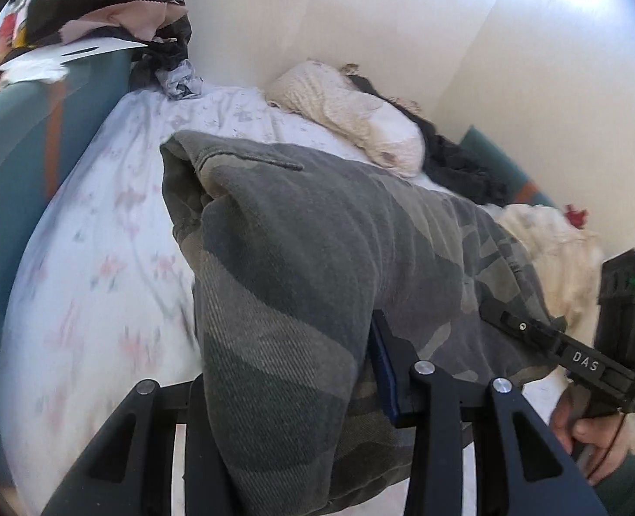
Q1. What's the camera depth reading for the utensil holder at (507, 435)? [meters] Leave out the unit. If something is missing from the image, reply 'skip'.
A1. skip

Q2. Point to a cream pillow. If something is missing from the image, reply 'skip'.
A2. (356, 105)

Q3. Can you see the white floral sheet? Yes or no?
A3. yes

